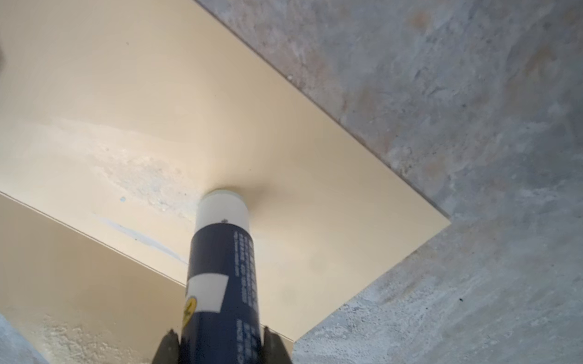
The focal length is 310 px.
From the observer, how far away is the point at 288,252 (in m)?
0.163

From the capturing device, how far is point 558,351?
25.3 centimetres

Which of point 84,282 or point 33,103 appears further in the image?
point 84,282

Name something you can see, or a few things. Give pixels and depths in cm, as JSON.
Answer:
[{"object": "glue stick", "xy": [222, 261], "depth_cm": 10.4}]

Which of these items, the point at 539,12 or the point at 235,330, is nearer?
the point at 235,330

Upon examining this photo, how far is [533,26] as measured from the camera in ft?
0.430

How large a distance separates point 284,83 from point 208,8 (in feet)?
0.121

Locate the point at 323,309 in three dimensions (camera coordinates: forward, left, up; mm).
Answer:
(191, -16, -70)

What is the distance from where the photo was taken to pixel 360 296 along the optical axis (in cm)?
19.1

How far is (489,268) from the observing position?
0.197 meters

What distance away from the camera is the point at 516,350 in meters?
0.245

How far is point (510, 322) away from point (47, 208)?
0.887 feet

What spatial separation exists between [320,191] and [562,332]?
0.649 feet

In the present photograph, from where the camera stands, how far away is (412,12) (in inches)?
4.66

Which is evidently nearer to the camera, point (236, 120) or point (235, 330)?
point (235, 330)

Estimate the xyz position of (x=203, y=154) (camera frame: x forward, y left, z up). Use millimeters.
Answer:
(126, 38, 10)

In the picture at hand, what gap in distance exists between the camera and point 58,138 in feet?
0.355

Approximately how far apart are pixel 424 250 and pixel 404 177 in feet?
0.155
